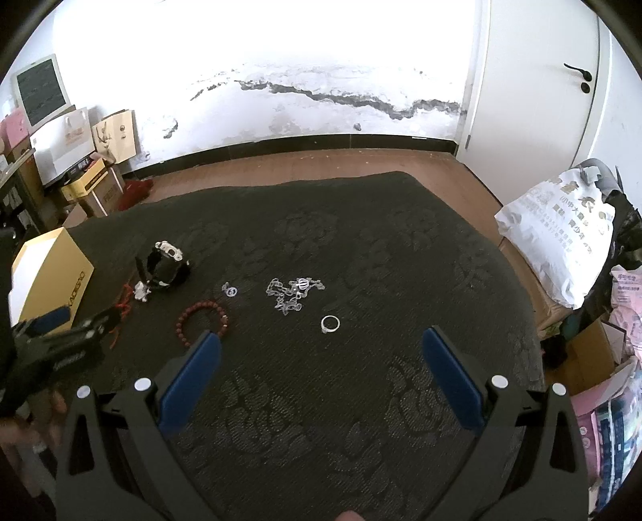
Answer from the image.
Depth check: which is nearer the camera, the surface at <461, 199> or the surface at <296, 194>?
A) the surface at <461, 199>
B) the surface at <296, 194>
B
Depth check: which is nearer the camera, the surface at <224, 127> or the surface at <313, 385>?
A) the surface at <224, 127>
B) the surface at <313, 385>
B
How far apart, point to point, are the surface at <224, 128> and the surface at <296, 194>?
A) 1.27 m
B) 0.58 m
A
